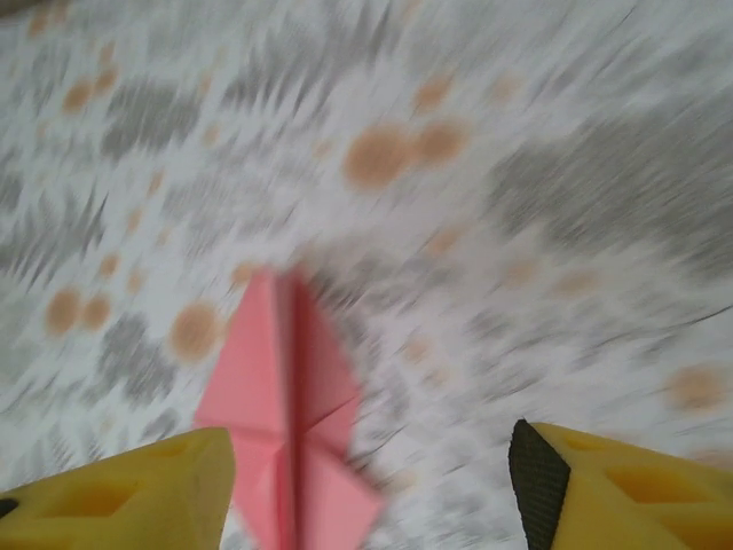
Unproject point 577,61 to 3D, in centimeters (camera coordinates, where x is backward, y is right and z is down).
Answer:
(-26.3, 12.4, -12.7)

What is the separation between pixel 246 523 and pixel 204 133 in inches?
11.47

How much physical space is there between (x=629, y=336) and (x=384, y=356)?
12.5 centimetres

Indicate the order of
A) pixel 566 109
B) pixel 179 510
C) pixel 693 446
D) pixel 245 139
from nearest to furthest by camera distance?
pixel 179 510, pixel 693 446, pixel 566 109, pixel 245 139

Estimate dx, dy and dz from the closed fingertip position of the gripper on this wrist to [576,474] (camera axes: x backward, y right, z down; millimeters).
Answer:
(26, 30, -5)

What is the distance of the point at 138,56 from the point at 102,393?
12.82 inches

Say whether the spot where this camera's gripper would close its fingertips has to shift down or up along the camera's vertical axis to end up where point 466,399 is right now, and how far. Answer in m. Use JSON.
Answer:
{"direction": "down", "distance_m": 0.029}

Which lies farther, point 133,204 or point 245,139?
point 133,204

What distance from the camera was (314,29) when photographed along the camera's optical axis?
1.165 feet

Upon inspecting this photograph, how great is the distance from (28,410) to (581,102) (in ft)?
1.500

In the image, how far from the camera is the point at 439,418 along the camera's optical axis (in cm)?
23.4

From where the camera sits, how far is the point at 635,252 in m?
0.222

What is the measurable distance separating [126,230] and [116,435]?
6.42 inches

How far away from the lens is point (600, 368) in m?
0.213

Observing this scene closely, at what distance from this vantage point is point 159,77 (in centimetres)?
41.6

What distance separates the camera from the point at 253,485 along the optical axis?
239 mm

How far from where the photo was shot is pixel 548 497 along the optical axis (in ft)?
0.253

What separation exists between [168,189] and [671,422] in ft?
1.213

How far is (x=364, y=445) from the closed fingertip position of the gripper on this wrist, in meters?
0.162

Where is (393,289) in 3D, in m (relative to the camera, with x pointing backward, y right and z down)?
(-0.266, 0.014, 0.009)

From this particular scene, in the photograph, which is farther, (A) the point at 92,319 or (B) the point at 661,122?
(A) the point at 92,319

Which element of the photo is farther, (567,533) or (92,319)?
(92,319)

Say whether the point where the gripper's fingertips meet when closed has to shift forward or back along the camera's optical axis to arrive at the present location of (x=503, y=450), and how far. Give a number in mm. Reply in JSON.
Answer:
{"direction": "forward", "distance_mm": 125}

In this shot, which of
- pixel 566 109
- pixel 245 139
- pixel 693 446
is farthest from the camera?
pixel 245 139

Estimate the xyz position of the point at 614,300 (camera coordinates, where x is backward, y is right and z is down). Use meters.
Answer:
(-0.219, 0.121, 0.013)

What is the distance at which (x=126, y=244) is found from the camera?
36.6cm

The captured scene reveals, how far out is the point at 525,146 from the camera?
0.260 m
